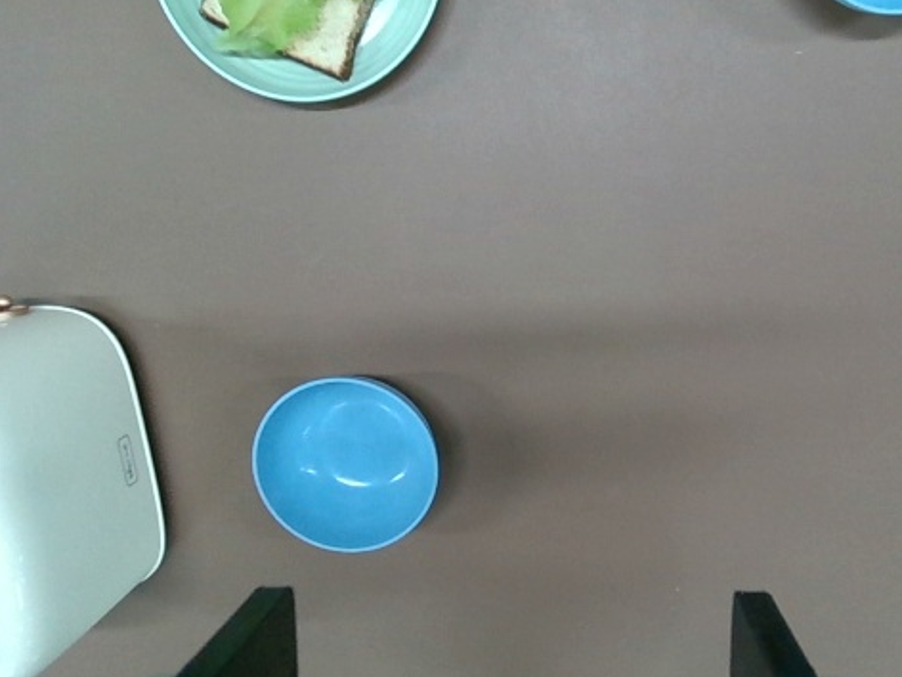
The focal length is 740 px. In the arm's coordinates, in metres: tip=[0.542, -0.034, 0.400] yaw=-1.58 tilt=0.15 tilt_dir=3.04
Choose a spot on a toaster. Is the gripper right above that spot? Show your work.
Toaster: pixel (54, 509)
Spot straight below the gripper: (557, 284)
Error right in the picture ≈ -0.323 m
Error up in the picture ≈ -0.121 m
Picture right, in the arm's axes = (cos(yaw), sin(yaw)) = (cos(-1.58), sin(-1.58)) = (-0.009, -1.000)
Picture up, in the arm's axes = (-sin(yaw), cos(yaw)) = (1.000, -0.009)
Move = error right × picture right + error up × picture up = -0.323 × (-0.009, -1.000) + (-0.121) × (1.000, -0.009) = (-0.118, 0.324) m
New position = tip + move = (0.542, -0.034) + (-0.118, 0.324) = (0.424, 0.290) m
Distance to move = √((-0.118)² + 0.324²) = 0.345 m
Lined up (within 0.02 m)? 0.345 ≥ 0.02, so no
